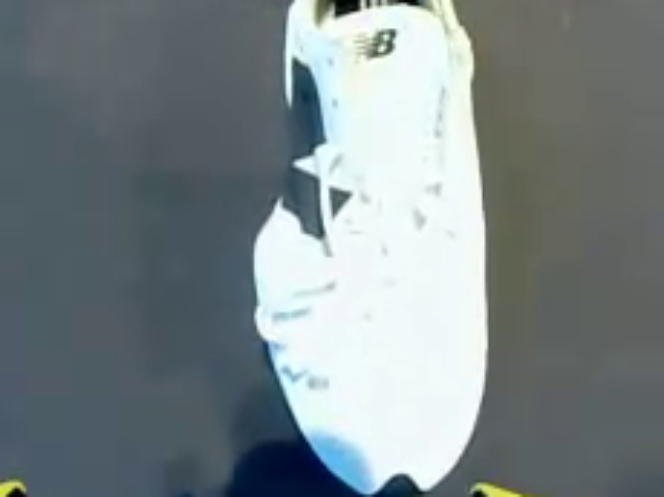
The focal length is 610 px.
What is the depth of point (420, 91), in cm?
24.1
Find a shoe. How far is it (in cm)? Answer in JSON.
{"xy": [373, 229], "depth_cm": 24.0}
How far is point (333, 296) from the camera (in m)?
0.240
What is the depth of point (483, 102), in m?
0.334
